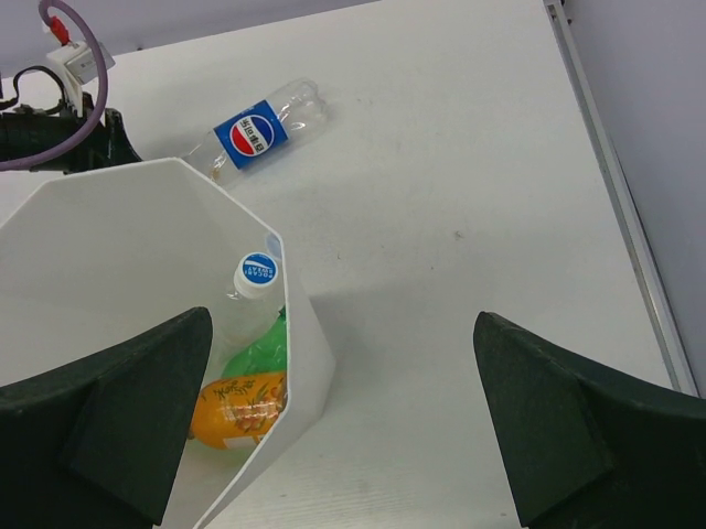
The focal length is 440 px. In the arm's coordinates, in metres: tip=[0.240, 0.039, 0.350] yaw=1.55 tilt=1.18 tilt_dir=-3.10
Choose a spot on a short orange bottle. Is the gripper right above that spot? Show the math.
Short orange bottle: at (237, 411)
Where the gripper would land: (392, 374)
Offset right in the image ≈ -0.125 m
Offset up in the image ≈ -0.038 m
Image right, in the arm's axes = (cos(yaw), sin(yaw)) = (cos(1.55), sin(1.55)) = (0.021, 1.000)
Image up, in the arm's axes = (-sin(yaw), cos(yaw)) = (-1.000, 0.021)
Move = offset right × image right + offset up × image up = -0.125 × (0.021, 1.000) + (-0.038) × (-1.000, 0.021) = (0.035, -0.126) m
Goal = tip + move = (0.240, 0.039) + (0.035, -0.126) = (0.275, -0.087) m
Length of the move = √(0.035² + (-0.126)²) = 0.131 m
Lined up (within 0.02 m)? 0.131 ≥ 0.02, so no
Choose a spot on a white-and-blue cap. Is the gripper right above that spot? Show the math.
White-and-blue cap: at (256, 272)
Where the gripper would land: (392, 374)
Offset right in the image ≈ -0.086 m
Offset up in the image ≈ 0.060 m
Image right, in the arm's axes = (cos(yaw), sin(yaw)) = (cos(1.55), sin(1.55)) = (0.021, 1.000)
Image up, in the arm's axes = (-sin(yaw), cos(yaw)) = (-1.000, 0.021)
Move = offset right × image right + offset up × image up = -0.086 × (0.021, 1.000) + 0.060 × (-1.000, 0.021) = (-0.062, -0.085) m
Goal = tip + move = (0.240, 0.039) + (-0.062, -0.085) = (0.178, -0.046) m
Length of the move = √((-0.062)² + (-0.085)²) = 0.105 m
Lined up (within 0.02 m)? 0.105 ≥ 0.02, so no
